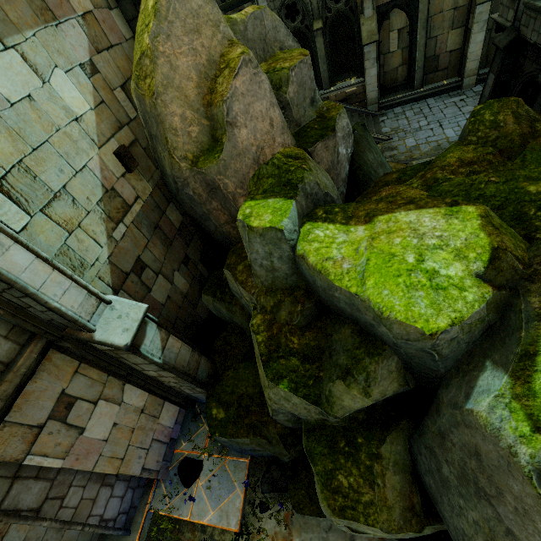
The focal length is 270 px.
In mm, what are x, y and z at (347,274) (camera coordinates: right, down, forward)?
(975, 48, 3447)

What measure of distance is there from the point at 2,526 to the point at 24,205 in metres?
5.55

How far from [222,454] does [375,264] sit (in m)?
5.84

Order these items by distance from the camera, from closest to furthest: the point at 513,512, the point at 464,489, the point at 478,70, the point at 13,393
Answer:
the point at 513,512, the point at 464,489, the point at 13,393, the point at 478,70

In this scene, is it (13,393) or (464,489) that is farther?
(13,393)

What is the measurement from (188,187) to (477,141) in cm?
576

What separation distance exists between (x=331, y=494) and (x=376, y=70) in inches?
893

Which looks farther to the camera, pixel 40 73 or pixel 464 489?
pixel 40 73

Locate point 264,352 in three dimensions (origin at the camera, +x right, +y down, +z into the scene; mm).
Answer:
(-104, 1350, 4430)

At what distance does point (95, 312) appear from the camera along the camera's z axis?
4371 mm

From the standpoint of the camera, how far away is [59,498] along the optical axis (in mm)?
4691

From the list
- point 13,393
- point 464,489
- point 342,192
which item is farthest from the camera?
point 342,192

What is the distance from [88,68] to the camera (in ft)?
18.2

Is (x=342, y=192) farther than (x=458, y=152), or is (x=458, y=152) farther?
(x=342, y=192)

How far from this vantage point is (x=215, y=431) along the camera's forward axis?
5480mm

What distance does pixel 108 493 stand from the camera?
18.1 feet

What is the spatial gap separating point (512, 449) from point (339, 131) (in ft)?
21.8

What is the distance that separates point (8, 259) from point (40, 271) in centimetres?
37

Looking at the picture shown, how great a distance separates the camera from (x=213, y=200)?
18.7 feet

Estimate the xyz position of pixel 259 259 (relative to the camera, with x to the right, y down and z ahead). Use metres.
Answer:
(-0.19, -0.17, 4.41)

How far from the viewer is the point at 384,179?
699 cm

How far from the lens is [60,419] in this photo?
439 centimetres

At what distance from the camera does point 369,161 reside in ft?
28.2
